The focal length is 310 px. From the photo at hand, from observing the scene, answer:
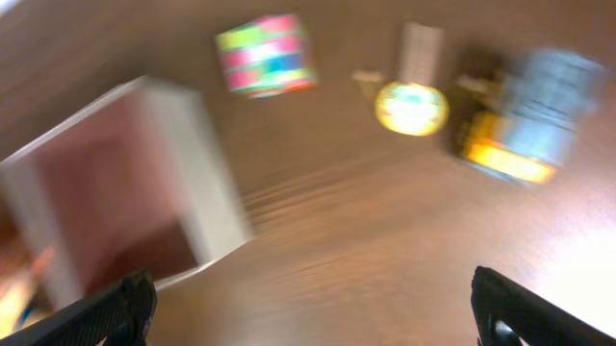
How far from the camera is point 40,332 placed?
0.06m

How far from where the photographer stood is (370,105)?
32.8 cm

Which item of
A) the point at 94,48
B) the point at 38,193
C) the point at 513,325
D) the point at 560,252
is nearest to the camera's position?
the point at 513,325

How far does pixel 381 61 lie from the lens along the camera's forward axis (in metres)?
0.32

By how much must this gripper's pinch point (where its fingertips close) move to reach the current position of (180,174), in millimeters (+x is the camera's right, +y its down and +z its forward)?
(-121, -32, 209)

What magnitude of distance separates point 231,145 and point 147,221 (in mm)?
123

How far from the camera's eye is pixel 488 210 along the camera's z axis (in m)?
0.31

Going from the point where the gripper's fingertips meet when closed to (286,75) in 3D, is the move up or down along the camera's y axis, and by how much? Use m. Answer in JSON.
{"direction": "up", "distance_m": 0.129}

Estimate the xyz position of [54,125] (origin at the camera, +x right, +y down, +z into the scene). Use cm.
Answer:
(-35.6, -6.6, 43.8)

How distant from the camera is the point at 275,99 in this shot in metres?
0.35

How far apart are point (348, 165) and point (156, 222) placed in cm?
20.5

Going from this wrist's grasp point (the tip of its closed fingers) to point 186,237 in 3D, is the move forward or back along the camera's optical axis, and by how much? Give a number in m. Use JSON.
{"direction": "forward", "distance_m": 0.204}

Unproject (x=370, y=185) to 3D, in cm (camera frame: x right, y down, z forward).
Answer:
(6.9, 1.5, 33.4)

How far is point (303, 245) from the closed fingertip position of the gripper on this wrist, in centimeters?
26.7

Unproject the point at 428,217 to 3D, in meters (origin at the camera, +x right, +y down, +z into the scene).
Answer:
(0.127, 0.047, 0.321)

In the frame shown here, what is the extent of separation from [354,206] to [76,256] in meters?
0.31

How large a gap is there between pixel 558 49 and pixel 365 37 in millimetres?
177

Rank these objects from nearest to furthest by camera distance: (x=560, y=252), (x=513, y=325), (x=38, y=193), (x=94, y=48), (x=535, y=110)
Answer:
(x=513, y=325), (x=535, y=110), (x=560, y=252), (x=38, y=193), (x=94, y=48)

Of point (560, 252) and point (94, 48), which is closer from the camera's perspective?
point (560, 252)

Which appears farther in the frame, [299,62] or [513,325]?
[299,62]

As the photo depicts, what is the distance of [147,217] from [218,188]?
0.08 meters

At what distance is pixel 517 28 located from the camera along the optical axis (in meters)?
0.29

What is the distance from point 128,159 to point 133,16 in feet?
0.68

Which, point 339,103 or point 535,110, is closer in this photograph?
point 535,110

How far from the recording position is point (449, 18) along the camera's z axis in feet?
1.00

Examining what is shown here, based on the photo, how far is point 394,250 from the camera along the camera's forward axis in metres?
0.33

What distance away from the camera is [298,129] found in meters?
0.35
